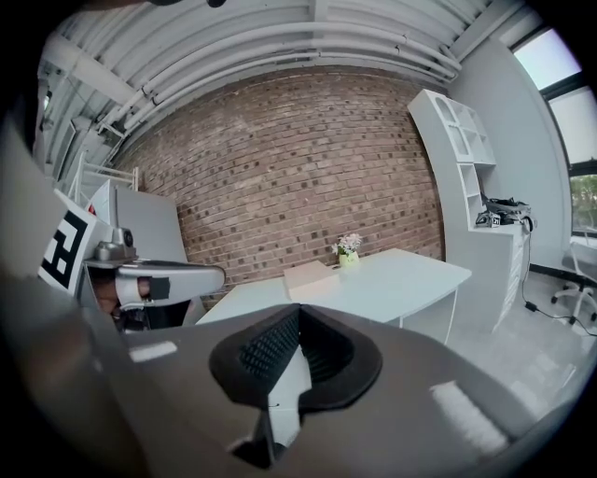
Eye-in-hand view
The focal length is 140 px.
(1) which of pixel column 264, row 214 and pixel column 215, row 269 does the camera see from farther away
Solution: Pixel column 264, row 214.
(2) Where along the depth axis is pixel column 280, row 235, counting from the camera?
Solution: 942 mm.
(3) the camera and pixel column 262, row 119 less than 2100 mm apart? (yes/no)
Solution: Yes.
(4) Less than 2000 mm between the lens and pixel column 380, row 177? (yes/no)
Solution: Yes.
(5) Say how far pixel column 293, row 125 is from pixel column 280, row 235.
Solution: 817 mm.
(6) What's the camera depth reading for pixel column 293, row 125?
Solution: 878 mm.
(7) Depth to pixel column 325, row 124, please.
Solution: 877 mm.
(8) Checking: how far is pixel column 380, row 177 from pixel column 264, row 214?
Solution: 874 mm.
